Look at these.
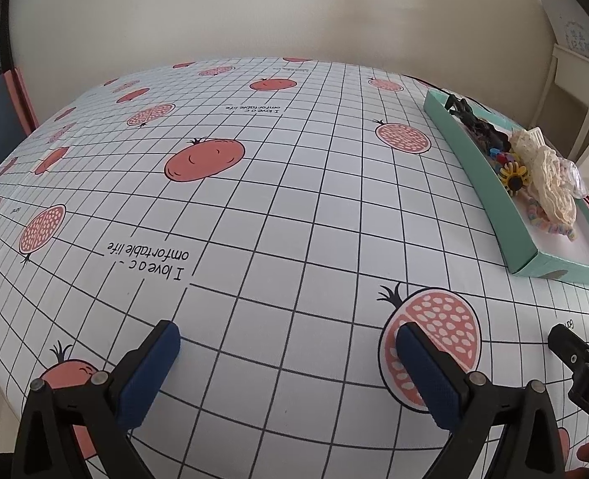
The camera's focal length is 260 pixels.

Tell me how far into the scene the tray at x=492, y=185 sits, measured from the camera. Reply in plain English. About 6.4 in.
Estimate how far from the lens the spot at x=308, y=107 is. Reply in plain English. Depth: 10.8 in.
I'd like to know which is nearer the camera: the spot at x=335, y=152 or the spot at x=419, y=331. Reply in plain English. I'd say the spot at x=419, y=331.
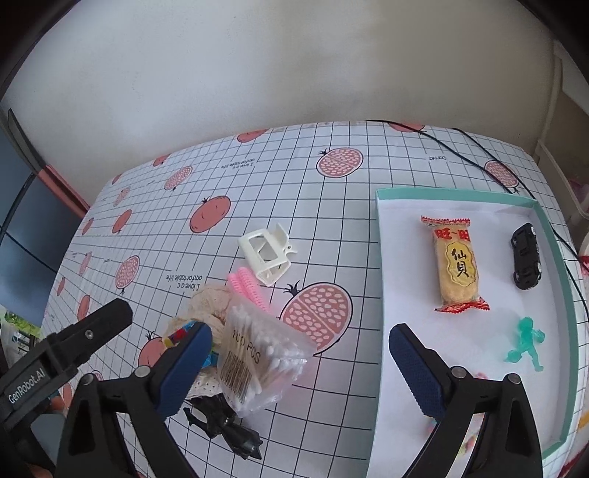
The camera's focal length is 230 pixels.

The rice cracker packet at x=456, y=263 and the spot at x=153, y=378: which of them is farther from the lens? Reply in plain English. The rice cracker packet at x=456, y=263, by depth.
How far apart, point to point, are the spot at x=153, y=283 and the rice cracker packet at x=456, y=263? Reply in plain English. It comes to 14.2 in.
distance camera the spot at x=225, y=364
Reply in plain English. Its depth is about 5.7 in.
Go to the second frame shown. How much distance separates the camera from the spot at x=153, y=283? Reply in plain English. I'd estimate 10.8 in.
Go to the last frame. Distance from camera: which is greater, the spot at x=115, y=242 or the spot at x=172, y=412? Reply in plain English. Looks like the spot at x=115, y=242.
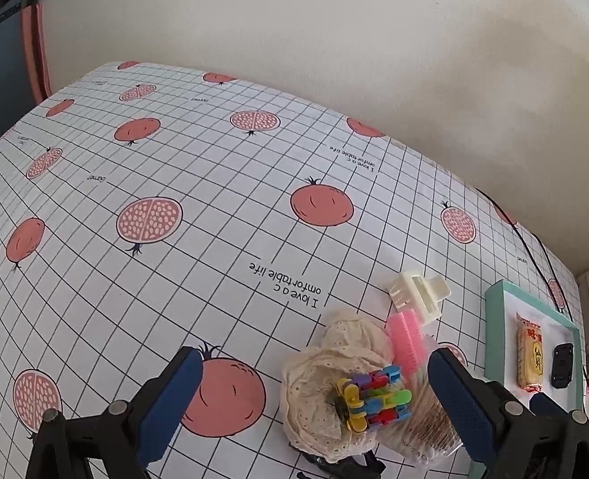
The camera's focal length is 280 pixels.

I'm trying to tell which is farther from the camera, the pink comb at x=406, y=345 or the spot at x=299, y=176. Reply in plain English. The spot at x=299, y=176.
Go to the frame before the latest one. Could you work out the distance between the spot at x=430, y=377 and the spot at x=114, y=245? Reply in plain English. The distance is about 20.9 in.
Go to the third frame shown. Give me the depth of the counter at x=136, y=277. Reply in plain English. Its depth is about 8.4 in.
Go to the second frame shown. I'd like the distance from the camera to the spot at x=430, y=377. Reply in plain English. It's about 2.6 in away.
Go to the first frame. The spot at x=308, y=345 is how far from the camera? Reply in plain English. Looks like 4.3 in.
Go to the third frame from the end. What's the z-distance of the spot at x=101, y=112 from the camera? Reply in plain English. Estimated at 13.2 in.
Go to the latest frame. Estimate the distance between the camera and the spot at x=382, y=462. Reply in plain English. It's about 6.2 in away.
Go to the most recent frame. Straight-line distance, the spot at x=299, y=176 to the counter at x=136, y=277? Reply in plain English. approx 8.2 in
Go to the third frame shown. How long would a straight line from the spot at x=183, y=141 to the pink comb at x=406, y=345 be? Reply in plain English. About 13.5 in, straight-line.
